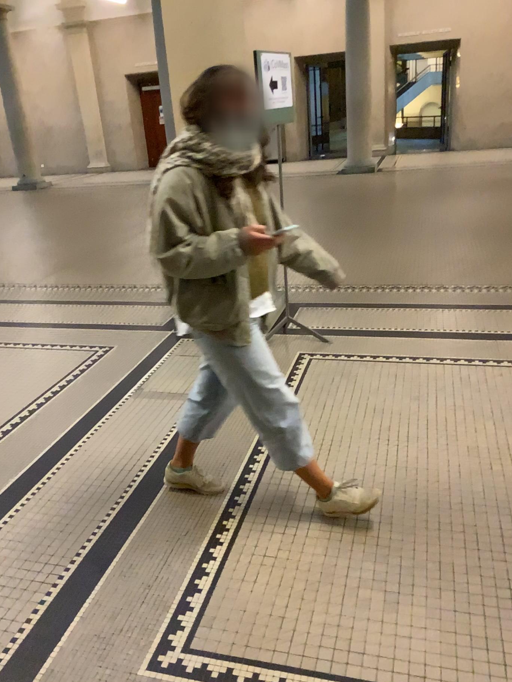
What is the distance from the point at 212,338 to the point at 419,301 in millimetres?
2929

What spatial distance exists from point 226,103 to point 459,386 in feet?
7.06

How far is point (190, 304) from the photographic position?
2002 mm

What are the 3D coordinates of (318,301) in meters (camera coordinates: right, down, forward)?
(0.51, -0.31, 4.78)

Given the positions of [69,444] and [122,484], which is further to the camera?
[69,444]

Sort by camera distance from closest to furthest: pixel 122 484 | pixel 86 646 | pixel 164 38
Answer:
pixel 86 646
pixel 122 484
pixel 164 38

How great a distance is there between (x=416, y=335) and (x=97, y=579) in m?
2.65

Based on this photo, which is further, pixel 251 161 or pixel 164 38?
pixel 164 38

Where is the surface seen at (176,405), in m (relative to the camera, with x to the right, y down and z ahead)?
(-0.45, 0.36, 3.34)

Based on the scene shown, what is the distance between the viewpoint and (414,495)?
2451mm

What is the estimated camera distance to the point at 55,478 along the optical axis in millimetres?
2758

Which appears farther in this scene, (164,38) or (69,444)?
(164,38)

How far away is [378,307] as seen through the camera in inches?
180

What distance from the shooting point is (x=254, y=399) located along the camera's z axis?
2.18 metres

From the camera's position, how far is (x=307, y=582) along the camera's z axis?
2.05 meters

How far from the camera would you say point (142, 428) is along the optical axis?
312cm

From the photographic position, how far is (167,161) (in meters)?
1.88

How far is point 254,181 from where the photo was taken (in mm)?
2092

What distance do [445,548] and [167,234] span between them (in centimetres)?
148

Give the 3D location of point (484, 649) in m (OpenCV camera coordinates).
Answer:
(0.67, 0.91, 1.76)

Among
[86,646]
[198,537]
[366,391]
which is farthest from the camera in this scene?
[366,391]

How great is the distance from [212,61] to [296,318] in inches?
73.8

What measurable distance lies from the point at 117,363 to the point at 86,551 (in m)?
1.83
